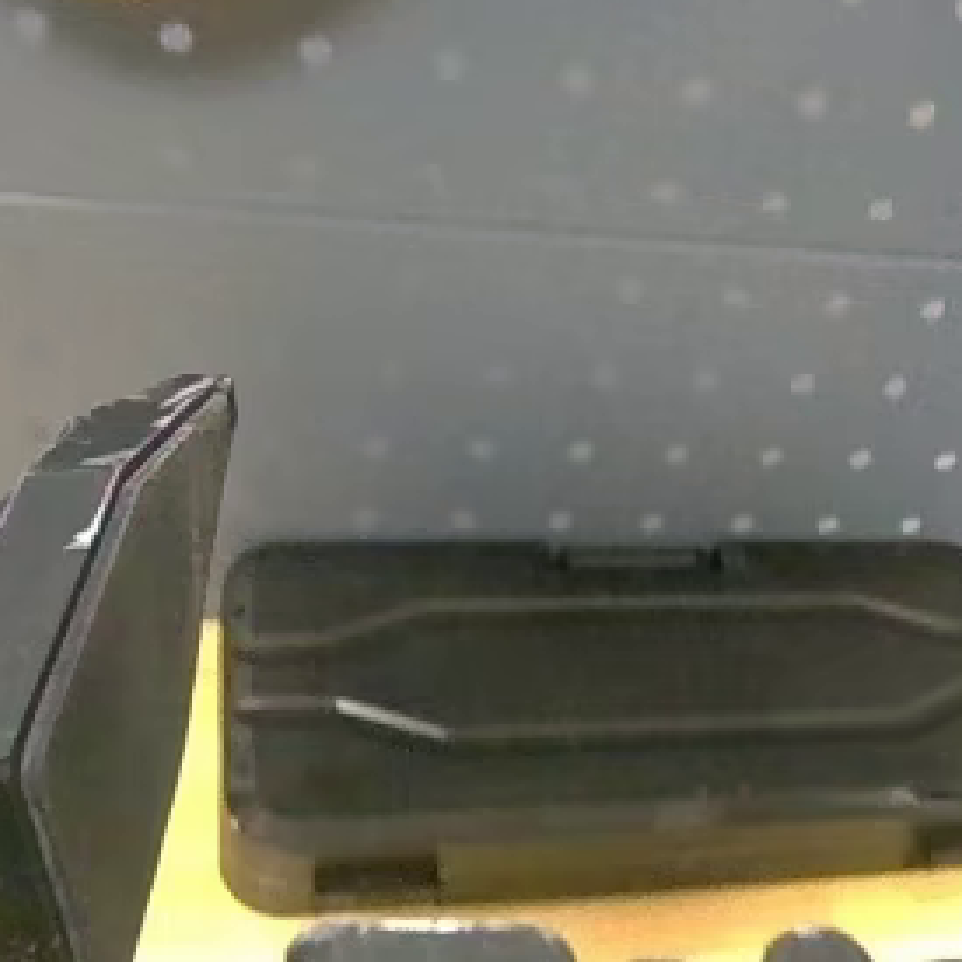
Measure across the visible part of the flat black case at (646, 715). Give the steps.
Physical size ≈ 7.6 cm
Edge pixels: (643, 548), (650, 887)
Size in the image = √((650 - 643)² + (887 - 548)²) = 339 px
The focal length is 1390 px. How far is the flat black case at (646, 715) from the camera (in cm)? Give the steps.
Distance = focal length × physical size / size in the image = 1390 × 7.6 / 339 = 31.2 cm
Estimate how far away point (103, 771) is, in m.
0.089
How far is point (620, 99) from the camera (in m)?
0.261
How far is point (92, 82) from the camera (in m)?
0.242
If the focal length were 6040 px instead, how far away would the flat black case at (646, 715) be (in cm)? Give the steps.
Distance = focal length × physical size / size in the image = 6040 × 7.6 / 339 = 135.4 cm
